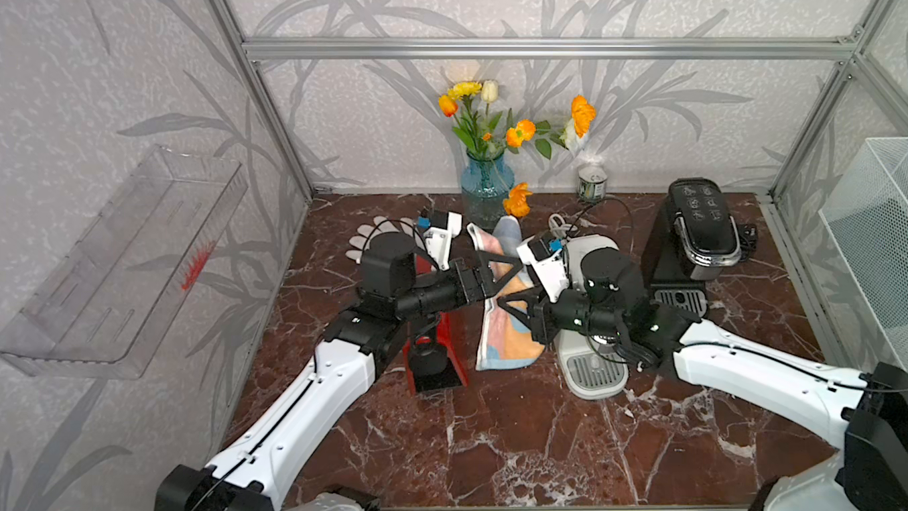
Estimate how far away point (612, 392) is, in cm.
90.4
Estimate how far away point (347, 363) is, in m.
0.539
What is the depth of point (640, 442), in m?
0.855
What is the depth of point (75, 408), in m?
0.634
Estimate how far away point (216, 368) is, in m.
0.917
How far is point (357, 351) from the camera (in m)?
0.554
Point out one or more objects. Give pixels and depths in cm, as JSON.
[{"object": "blue glass vase with flowers", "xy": [489, 195], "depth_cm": 107.8}, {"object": "small green can", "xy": [592, 182], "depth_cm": 118.0}]
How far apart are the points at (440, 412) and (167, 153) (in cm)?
61.4
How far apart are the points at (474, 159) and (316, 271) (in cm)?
42.9
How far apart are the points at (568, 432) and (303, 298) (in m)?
0.609
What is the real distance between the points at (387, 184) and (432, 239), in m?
0.601
